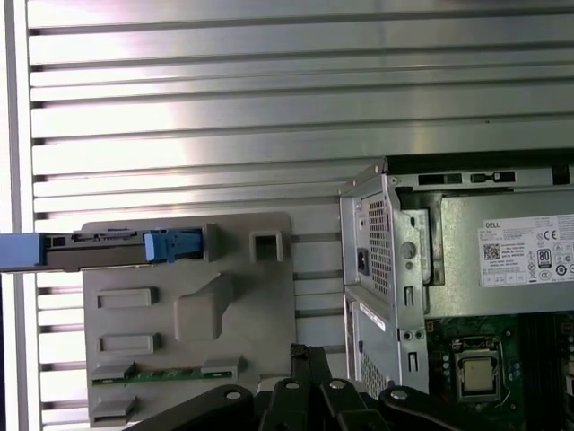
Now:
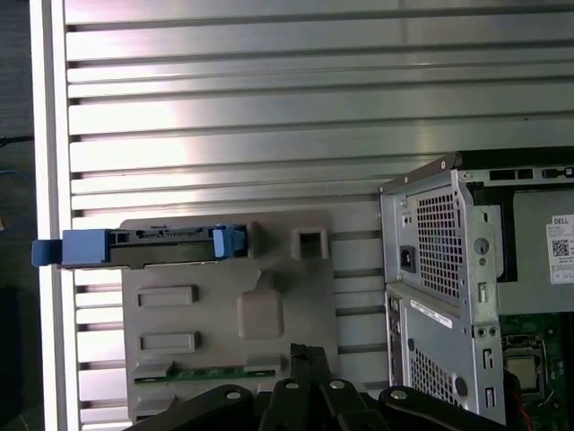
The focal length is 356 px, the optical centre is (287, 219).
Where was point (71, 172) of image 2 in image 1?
[33, 175]
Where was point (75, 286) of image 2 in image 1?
[37, 288]
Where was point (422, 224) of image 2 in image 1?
[372, 227]
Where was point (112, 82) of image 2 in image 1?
[75, 85]
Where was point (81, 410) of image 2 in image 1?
[42, 411]
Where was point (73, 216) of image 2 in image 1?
[35, 219]
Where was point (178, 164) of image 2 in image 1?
[142, 167]
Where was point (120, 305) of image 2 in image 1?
[82, 307]
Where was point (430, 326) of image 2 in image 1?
[372, 329]
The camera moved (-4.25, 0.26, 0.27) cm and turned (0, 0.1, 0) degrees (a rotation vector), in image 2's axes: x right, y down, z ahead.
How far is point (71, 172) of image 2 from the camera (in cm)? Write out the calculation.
Same point in image 1: (33, 175)
Lens distortion: small
Corrected for the turn = (33, 175) rotated by (0, -0.1, 0) degrees = (32, 175)
Disparity in x = 32 - 71 = -39 px
Pixels from centre = 32 - 287 = -255 px
Depth = (focal length · move right - pixels from centre · move ahead) / disparity = (356 · (-4.25) - (-255) · 0.27) / (-39) = (-1513 - (-68.85)) / (-39) = -1444.15 / (-39) = 37.0 cm
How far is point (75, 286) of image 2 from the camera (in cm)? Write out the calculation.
Same point in image 1: (37, 288)
Lens distortion: small
Corrected for the turn = (37, 288) rotated by (0, -0.1, 0) degrees = (36, 288)
Disparity in x = 36 - 75 = -39 px
Pixels from centre = 36 - 287 = -251 px
Depth = (focal length · move right - pixels from centre · move ahead) / disparity = (356 · (-4.25) - (-251) · 0.27) / (-39) = (-1513 - (-67.77)) / (-39) = -1445.23 / (-39) = 37.1 cm
